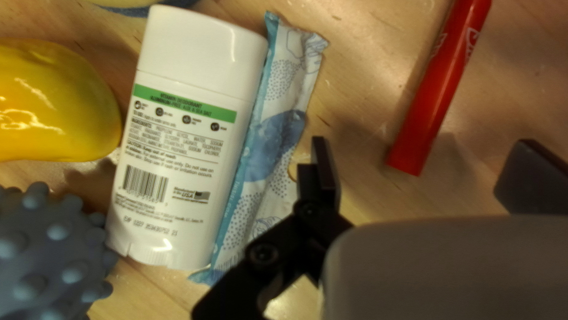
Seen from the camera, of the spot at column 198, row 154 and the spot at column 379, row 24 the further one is the spot at column 379, row 24.
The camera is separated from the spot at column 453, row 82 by 6.0 inches.
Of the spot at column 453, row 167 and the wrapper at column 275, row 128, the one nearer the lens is the wrapper at column 275, row 128.
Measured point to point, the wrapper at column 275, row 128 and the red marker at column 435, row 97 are 3.1 inches apart.
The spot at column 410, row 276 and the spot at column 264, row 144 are 3.8 inches apart.
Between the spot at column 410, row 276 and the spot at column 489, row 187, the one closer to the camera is the spot at column 410, row 276.
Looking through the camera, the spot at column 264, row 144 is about 5.9 inches away.
